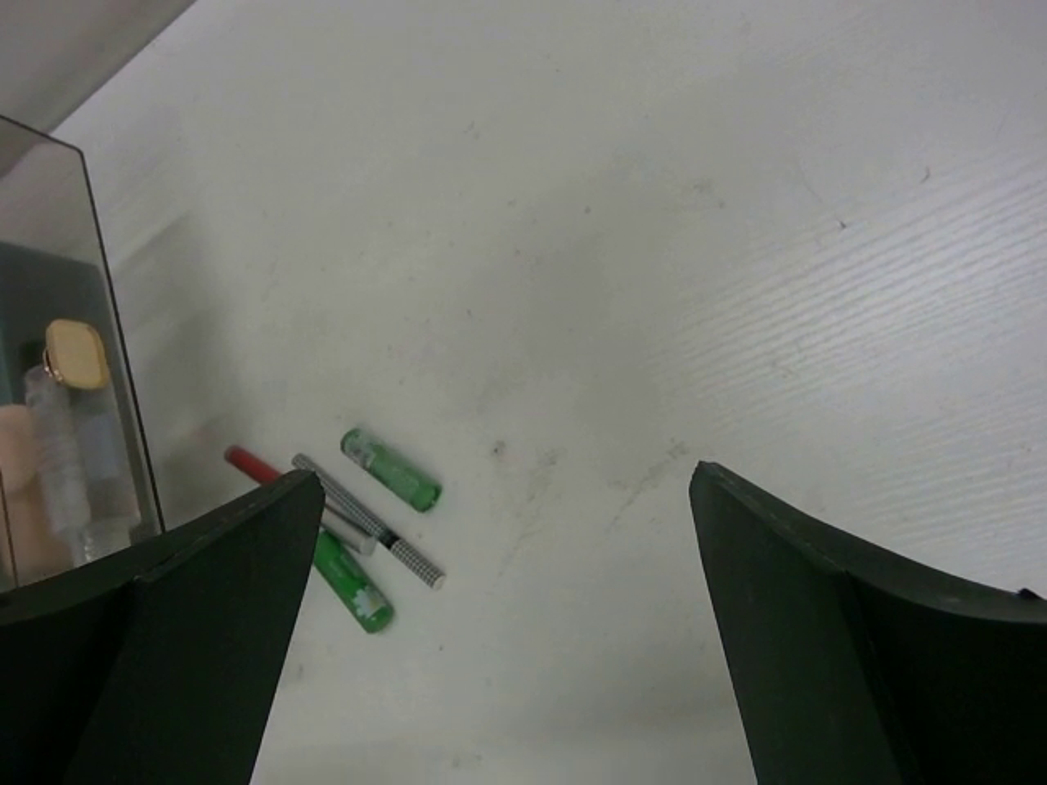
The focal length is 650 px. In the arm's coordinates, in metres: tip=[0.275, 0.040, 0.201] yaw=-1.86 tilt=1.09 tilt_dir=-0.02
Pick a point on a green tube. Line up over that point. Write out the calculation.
Green tube: pixel (362, 448)
Going straight down, the gripper lands at: (689, 487)
Error right in the image ≈ -0.195 m
Error up in the image ≈ 0.027 m
Image right, in the arm's axes = (cos(yaw), sin(yaw)) = (cos(-1.86), sin(-1.86)) = (-0.285, -0.958)
Image up, in the arm's axes = (-sin(yaw), cos(yaw)) = (0.958, -0.285)
Move = error right × image right + error up × image up = -0.195 × (-0.285, -0.958) + 0.027 × (0.958, -0.285) = (0.081, 0.179) m
Target = tip + move = (0.275, 0.040) + (0.081, 0.179) = (0.356, 0.219) m
Length of the move = √(0.081² + 0.179²) = 0.196 m
Already lined up (within 0.02 m)? 0.196 ≥ 0.02, so no
